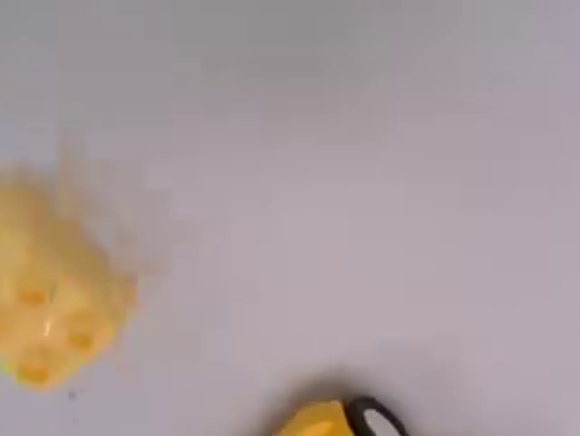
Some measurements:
Can you tell if point (295, 303) is more than 10 cm away from the camera?
1: No 2: Yes
=> 2: Yes
Looking at this photo, what's the depth of the studded yellow block near (31, 292)?
1: 17.0 cm 2: 38.9 cm 3: 25.7 cm
=> 1: 17.0 cm
What's the camera's distance to point (91, 219)?
1: 18.6 cm 2: 74.3 cm 3: 37.2 cm 4: 148.4 cm
=> 1: 18.6 cm
